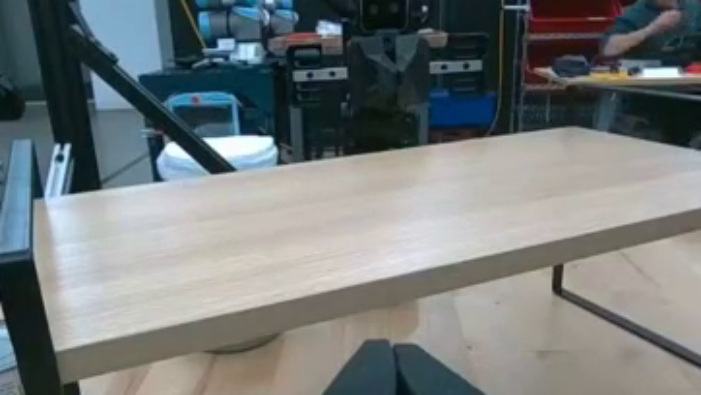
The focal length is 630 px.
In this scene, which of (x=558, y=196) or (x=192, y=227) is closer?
(x=192, y=227)

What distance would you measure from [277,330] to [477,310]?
0.333 m

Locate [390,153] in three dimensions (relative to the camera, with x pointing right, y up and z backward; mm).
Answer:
(26, 28, -427)

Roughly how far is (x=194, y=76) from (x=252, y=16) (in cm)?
44.3

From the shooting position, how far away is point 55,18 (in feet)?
2.312

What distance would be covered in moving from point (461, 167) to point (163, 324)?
0.234 m

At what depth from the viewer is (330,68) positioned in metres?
0.585

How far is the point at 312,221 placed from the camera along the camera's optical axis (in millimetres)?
293

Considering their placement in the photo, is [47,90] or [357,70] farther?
[47,90]

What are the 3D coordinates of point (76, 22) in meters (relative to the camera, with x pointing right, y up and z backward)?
(-0.308, 0.195, -0.717)

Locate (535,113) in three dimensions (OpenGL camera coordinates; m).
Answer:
(1.073, 0.481, -3.732)

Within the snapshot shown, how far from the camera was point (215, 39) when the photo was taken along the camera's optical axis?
2.931 meters

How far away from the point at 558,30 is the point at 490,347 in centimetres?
328.8

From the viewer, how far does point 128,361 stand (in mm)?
193

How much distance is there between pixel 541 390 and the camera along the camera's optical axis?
1.323ft

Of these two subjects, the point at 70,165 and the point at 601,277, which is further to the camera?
the point at 70,165

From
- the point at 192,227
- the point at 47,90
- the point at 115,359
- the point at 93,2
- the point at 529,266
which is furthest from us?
the point at 93,2

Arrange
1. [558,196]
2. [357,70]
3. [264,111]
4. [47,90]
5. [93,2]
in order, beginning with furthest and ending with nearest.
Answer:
1. [93,2]
2. [264,111]
3. [47,90]
4. [357,70]
5. [558,196]

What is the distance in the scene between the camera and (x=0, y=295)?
17.1 centimetres

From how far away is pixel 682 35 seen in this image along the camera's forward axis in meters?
3.042

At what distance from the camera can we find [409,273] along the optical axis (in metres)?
0.233

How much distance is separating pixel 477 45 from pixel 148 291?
454 mm

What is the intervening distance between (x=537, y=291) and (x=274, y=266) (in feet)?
1.214
